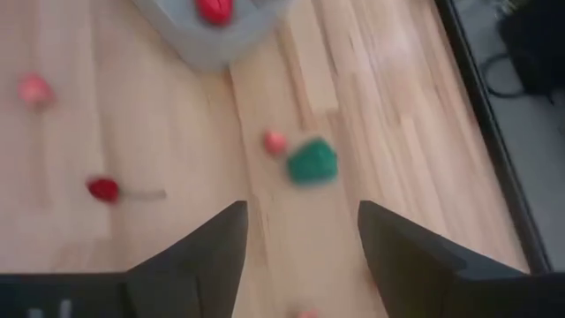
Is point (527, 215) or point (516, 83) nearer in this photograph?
point (527, 215)

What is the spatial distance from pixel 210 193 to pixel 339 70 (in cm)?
23.9

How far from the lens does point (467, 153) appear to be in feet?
1.417

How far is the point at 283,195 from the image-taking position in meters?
0.320

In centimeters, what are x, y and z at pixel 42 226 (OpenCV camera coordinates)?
(-20.3, 5.6, 24.3)

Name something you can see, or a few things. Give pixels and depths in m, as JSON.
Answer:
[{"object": "tub", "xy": [213, 40], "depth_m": 0.259}]

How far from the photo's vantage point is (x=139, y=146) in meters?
0.284

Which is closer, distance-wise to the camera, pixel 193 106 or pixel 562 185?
pixel 193 106

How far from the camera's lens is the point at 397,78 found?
423 millimetres

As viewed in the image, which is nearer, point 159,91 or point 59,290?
point 59,290

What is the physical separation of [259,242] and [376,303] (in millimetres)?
157

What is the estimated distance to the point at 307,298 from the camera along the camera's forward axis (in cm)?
30.2

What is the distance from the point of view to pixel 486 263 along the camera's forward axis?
62mm

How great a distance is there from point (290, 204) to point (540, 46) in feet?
7.613

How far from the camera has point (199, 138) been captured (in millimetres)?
305

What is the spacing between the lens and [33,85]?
24.9cm

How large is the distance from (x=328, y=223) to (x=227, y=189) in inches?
4.83

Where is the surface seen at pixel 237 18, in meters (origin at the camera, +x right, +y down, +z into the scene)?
(-0.052, -0.175, 0.352)
